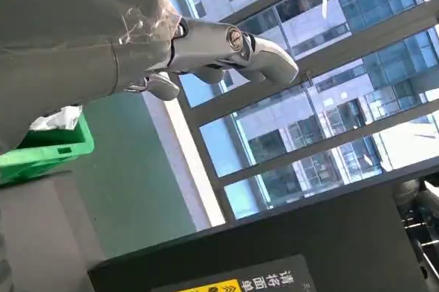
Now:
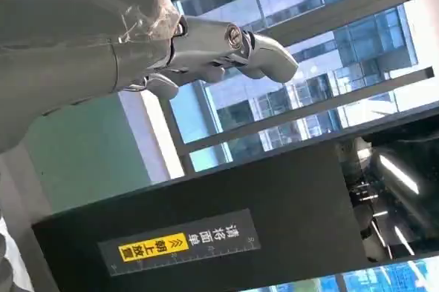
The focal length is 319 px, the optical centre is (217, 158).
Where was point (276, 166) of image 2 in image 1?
[329, 210]
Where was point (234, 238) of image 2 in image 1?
[288, 284]
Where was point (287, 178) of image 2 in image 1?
[342, 223]
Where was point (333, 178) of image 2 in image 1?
[390, 222]
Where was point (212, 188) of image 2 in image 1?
[263, 234]
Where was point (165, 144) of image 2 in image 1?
[200, 180]
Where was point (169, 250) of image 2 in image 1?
out of view
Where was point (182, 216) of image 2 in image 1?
[233, 261]
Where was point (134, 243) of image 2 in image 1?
[186, 289]
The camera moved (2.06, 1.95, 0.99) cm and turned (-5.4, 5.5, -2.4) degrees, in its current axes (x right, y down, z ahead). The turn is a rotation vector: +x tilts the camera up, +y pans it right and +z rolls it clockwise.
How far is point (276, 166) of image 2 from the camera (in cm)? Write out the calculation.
In image 1: (329, 210)
Lens distortion: small
Corrected for the turn = (329, 210) rotated by (5.4, -5.5, 2.4) degrees = (293, 182)
Parallax in x = 293 - 276 = 17 px
Pixels from centre = 293 - 217 = 76 px
Depth = (focal length * move right - pixels from centre * move ahead) / parallax = (319 * 2.06 - 76 * 0.99) / 17 = (657.14 - 75.24) / 17 = 581.9 / 17 = 34.2 cm
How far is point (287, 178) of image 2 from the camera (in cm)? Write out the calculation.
In image 1: (342, 223)
Lens distortion: small
Corrected for the turn = (342, 223) rotated by (5.4, -5.5, 2.4) degrees = (304, 195)
Parallax in x = 304 - 287 = 17 px
Pixels from centre = 304 - 217 = 87 px
Depth = (focal length * move right - pixels from centre * move ahead) / parallax = (319 * 2.06 - 87 * 0.99) / 17 = (657.14 - 86.13) / 17 = 571.01 / 17 = 33.6 cm
